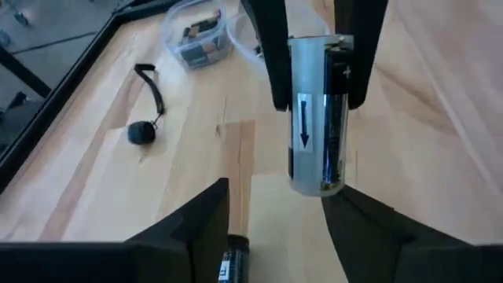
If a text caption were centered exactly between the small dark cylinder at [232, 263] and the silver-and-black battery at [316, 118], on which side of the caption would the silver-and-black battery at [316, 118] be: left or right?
right
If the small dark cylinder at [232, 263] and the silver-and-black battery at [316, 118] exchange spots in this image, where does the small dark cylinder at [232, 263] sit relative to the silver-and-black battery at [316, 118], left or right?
right
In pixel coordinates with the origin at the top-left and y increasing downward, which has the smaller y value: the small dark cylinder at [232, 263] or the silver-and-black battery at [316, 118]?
the silver-and-black battery
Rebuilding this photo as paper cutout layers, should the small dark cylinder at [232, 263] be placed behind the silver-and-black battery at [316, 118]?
yes
